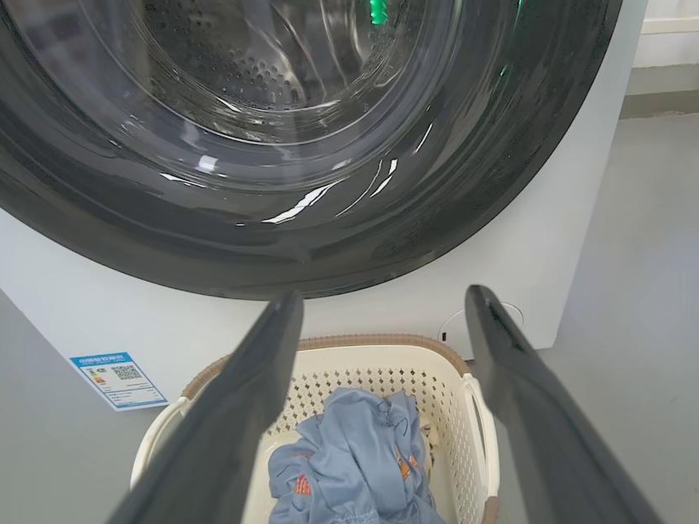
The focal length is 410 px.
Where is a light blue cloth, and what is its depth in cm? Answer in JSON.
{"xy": [357, 448], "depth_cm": 34.3}
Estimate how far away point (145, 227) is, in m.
0.323
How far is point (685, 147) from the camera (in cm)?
100.5
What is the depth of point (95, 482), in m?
0.456
